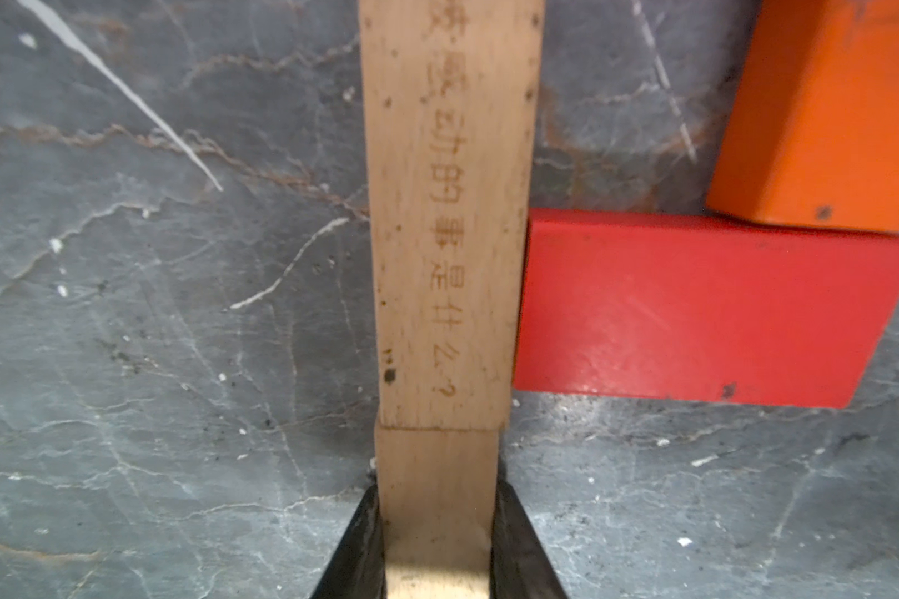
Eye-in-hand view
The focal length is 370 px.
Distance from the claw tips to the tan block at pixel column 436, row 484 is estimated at 1.0 inches.
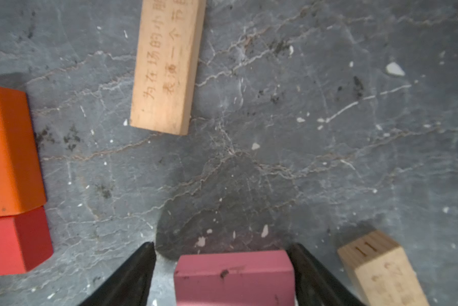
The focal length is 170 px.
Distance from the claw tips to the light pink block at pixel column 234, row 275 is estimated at 0.7 inches.
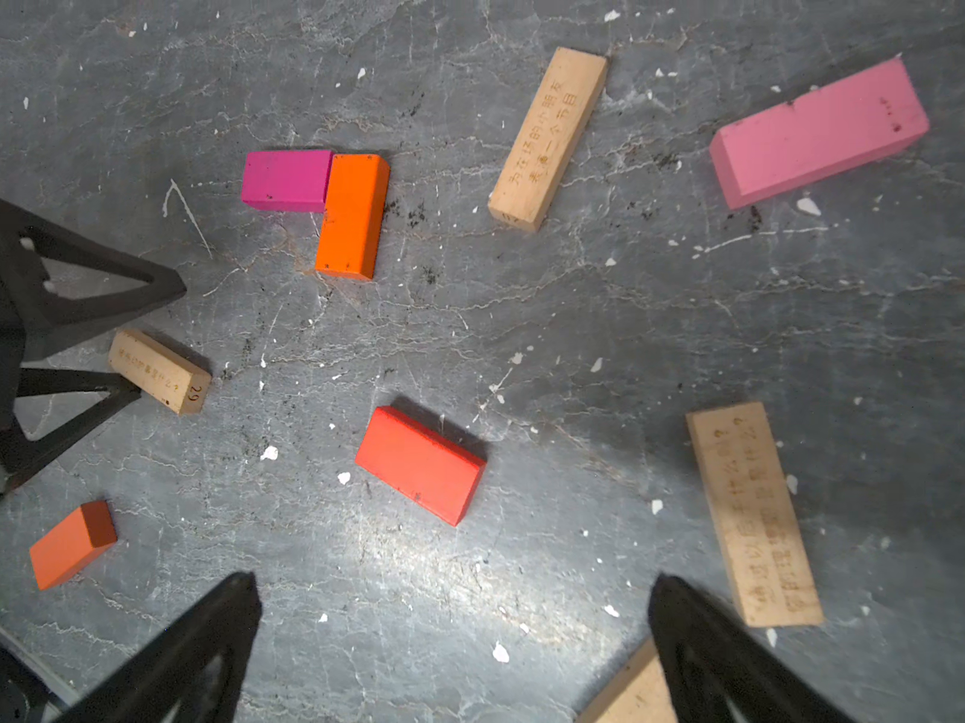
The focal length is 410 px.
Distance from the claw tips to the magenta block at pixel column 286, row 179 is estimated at 8.8 inches.
